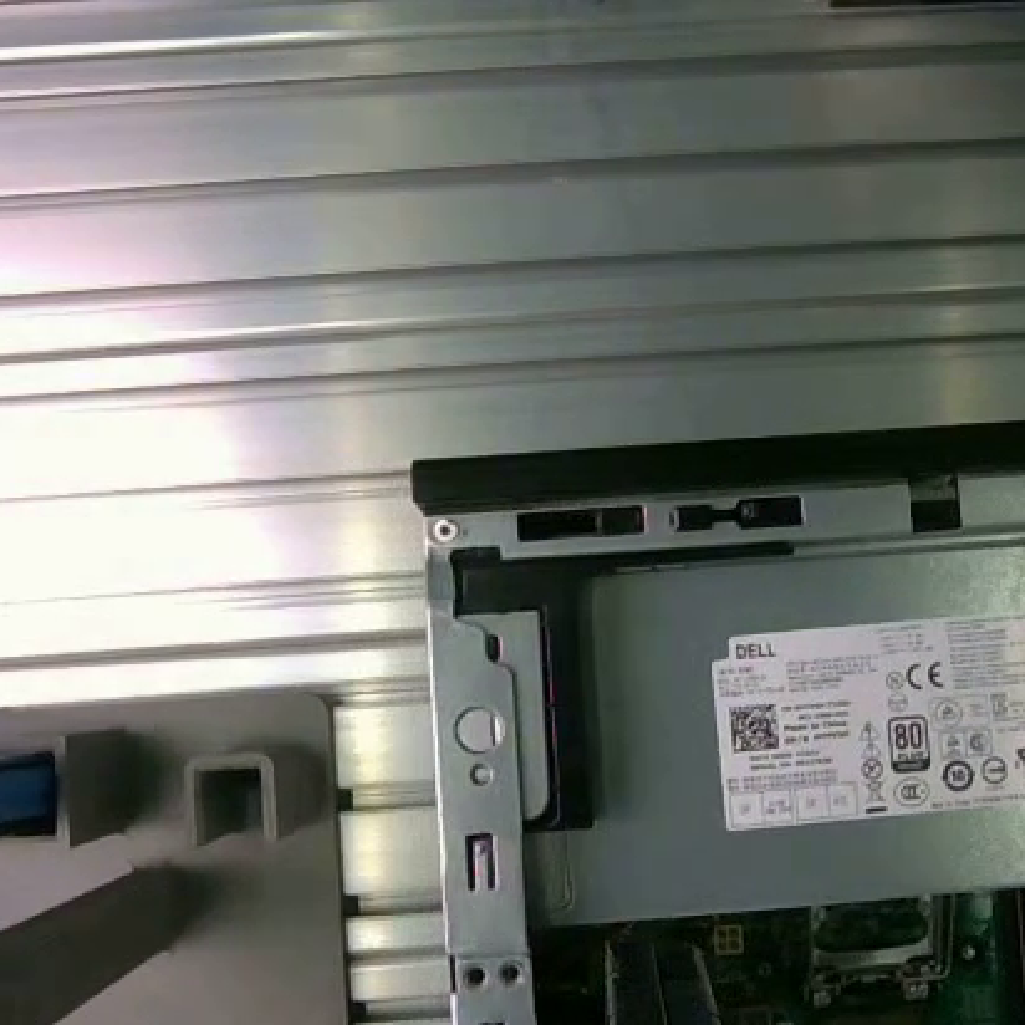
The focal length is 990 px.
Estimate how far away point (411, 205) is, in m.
0.383
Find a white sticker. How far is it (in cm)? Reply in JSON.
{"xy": [899, 720], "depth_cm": 21.8}
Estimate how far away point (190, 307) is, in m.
0.379
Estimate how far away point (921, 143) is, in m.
0.388
